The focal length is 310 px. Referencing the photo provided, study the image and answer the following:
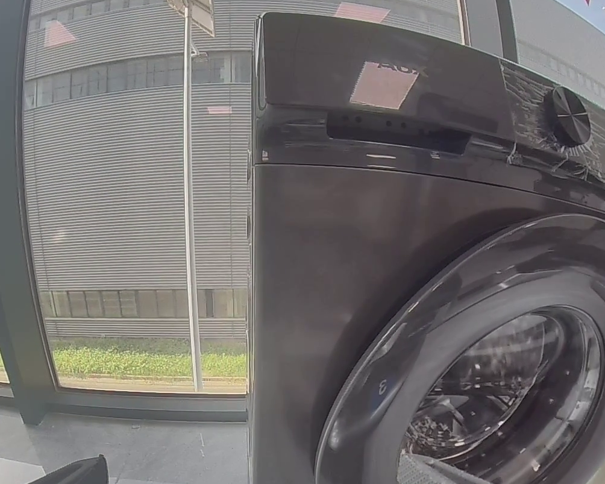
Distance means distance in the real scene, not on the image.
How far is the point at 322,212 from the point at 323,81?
0.10 metres

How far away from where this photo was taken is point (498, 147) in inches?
9.93

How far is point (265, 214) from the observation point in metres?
0.23

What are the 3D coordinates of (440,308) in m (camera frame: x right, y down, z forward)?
(0.109, 0.049, 0.235)

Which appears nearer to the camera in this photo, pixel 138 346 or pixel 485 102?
pixel 485 102

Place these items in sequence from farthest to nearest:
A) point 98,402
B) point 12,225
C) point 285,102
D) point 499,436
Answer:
1. point 98,402
2. point 12,225
3. point 499,436
4. point 285,102

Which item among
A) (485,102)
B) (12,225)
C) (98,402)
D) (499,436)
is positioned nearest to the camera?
(485,102)

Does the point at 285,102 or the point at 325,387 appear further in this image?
the point at 325,387

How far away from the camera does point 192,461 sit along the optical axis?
0.68m

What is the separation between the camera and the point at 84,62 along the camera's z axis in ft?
2.44

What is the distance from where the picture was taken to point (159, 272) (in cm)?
85.4

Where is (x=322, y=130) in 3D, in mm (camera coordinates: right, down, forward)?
(15, -82, 230)

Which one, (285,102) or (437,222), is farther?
(437,222)

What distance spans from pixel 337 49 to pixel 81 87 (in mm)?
902

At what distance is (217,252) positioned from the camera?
87.6cm

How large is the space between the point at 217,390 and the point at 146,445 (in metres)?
0.29

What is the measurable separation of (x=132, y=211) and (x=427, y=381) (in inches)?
33.46

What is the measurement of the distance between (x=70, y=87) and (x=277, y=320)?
0.98 meters

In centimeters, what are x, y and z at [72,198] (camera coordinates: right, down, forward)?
(-66.8, -15.7, 78.2)

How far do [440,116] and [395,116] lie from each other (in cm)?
3.9

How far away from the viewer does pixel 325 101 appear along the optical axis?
0.22 metres

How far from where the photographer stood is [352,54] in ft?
0.74

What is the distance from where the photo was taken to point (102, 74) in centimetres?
75.9
